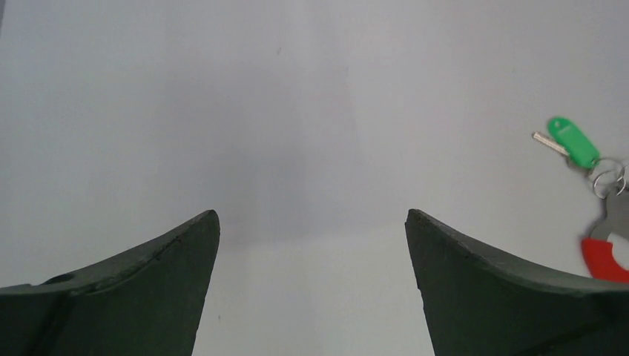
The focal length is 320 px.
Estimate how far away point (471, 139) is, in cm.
25.7
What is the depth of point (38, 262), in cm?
22.5
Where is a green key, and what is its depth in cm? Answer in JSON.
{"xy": [572, 142], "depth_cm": 25.4}
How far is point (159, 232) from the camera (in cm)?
23.2
